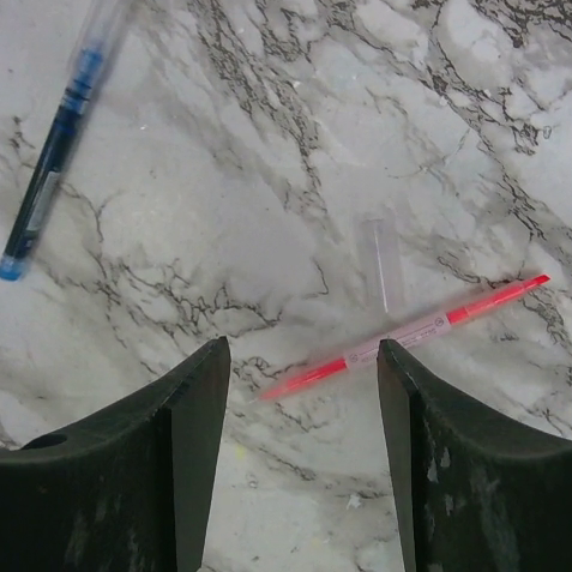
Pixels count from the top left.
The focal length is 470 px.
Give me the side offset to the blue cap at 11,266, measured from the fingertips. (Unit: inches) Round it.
5 in left

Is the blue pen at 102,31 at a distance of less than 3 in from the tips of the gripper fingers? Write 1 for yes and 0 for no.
0

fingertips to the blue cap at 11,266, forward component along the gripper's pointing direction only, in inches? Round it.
3 in

